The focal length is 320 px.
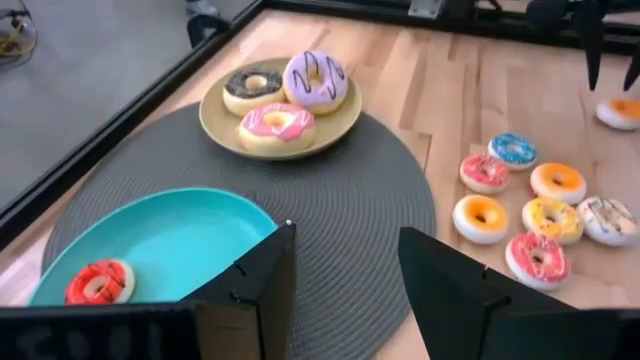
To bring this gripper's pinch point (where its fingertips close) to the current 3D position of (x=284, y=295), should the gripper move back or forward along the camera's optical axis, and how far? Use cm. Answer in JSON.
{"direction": "back", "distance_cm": 2.9}

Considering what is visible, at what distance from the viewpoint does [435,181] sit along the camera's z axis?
13.61 inches

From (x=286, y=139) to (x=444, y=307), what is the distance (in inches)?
10.83

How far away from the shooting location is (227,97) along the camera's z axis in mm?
403

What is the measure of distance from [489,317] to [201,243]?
27.7 centimetres

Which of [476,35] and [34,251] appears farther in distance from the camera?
[476,35]

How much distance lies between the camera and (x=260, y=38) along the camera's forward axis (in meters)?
0.563

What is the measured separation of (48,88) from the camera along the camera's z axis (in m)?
2.133

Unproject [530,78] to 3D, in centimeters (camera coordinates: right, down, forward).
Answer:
(30.3, -15.2, 46.8)

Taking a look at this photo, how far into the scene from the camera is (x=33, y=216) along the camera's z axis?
31.9cm

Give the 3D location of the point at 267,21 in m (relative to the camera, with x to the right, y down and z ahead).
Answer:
(-0.105, -0.303, 0.606)

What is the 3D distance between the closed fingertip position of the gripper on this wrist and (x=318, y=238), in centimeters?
19.5

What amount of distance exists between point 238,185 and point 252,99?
114 millimetres

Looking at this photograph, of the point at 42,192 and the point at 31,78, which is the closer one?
the point at 42,192

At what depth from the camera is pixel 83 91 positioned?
2107 millimetres

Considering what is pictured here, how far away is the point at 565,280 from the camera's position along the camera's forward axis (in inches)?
10.29

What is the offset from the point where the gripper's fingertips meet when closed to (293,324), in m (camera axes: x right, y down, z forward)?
(-0.033, 0.091, 0.141)

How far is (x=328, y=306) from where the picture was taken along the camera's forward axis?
0.851 feet

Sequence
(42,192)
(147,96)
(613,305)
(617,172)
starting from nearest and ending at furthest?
(613,305) → (42,192) → (617,172) → (147,96)

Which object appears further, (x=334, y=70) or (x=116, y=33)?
(x=116, y=33)

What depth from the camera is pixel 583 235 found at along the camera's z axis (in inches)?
11.76

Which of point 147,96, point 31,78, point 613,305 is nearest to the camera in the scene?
point 613,305

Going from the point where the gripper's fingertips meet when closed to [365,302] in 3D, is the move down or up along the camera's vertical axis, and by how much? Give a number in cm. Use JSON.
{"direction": "down", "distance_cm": 7.8}

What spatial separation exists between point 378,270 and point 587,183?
0.252 meters

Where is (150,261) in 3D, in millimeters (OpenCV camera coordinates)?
(-153, 70, 285)

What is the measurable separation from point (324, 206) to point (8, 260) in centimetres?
29.4

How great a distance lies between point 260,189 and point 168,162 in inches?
4.65
